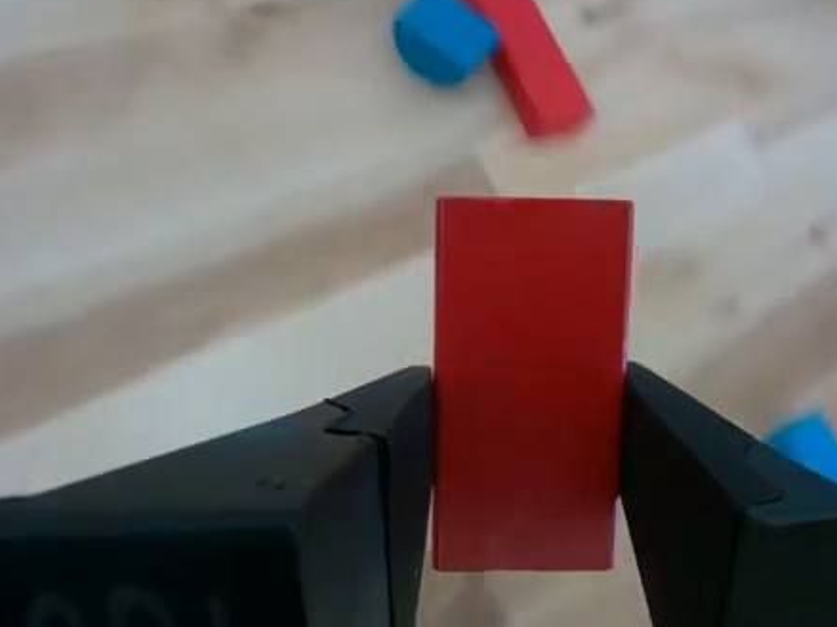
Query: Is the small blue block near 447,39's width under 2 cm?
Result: no
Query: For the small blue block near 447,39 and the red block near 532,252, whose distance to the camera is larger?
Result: the small blue block
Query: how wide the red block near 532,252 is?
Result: 3.0 cm
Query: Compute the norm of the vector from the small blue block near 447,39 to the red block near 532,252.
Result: 19.2 cm
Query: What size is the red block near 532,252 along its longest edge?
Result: 6.0 cm
